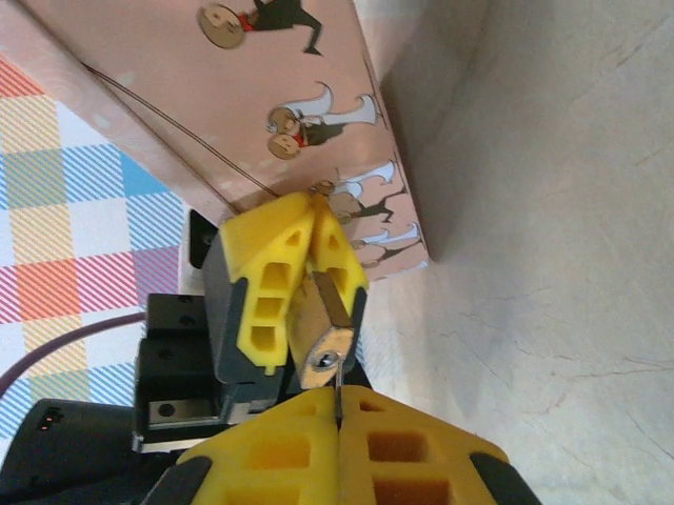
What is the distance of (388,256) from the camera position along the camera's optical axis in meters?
0.234

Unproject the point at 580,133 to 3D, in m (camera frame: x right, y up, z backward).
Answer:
(0.078, 0.038, -0.128)

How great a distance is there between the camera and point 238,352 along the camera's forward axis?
0.474ft

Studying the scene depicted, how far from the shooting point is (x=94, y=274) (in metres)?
0.648

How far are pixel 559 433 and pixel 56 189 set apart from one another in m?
0.734

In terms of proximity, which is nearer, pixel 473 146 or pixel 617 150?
pixel 617 150

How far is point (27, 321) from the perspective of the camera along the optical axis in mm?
636

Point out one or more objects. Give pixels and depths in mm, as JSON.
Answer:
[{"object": "key", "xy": [339, 398], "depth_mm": 82}, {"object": "padlock", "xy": [321, 331], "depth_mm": 124}]

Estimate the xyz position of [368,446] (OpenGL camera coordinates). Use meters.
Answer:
(0.006, -0.032, -0.068)

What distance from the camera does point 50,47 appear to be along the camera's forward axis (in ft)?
0.323

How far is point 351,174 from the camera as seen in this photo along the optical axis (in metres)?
0.165

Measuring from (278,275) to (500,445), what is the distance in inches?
5.99

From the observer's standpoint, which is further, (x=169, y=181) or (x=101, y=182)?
(x=101, y=182)

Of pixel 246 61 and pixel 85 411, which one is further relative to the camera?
pixel 85 411

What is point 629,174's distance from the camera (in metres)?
0.113

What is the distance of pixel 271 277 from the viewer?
0.145 m

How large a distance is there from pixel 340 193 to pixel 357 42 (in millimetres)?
64

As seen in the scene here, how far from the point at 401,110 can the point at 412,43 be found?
0.157 feet
